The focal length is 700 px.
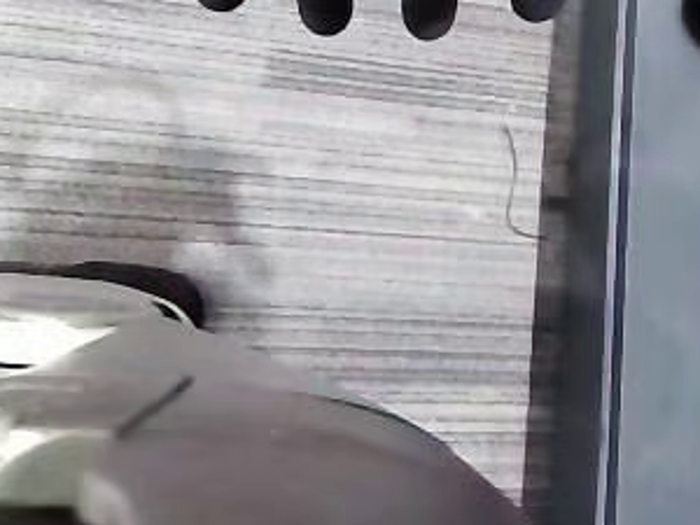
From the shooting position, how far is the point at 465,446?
2.141 feet

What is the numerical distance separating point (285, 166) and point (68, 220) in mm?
173

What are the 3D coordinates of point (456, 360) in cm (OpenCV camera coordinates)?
(9.6, 8.6, 64.3)

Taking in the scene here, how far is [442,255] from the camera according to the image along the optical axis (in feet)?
2.068

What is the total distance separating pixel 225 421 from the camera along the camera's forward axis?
0.169 m

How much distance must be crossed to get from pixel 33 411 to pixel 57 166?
0.433 metres

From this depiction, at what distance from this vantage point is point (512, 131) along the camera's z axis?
0.632 meters

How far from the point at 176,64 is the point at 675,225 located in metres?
0.414

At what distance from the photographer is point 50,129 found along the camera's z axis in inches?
22.35

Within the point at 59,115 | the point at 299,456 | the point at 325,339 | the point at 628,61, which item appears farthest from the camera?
the point at 325,339

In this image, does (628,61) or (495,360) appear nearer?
(628,61)

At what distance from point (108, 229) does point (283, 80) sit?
185 millimetres

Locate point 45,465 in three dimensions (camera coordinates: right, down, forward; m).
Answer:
(-0.059, 0.039, 0.149)

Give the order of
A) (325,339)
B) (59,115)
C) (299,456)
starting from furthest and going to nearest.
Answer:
(325,339) > (59,115) > (299,456)

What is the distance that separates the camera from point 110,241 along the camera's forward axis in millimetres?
582

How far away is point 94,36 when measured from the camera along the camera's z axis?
1.863 ft

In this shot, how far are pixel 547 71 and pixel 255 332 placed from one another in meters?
0.351

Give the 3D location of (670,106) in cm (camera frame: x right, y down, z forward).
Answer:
(24.4, -11.9, 51.6)

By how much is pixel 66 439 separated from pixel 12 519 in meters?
0.028

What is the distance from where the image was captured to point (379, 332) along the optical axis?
62.7 centimetres

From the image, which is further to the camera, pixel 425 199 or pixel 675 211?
pixel 425 199

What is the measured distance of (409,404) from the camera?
63.9 cm

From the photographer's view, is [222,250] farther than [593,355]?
Yes
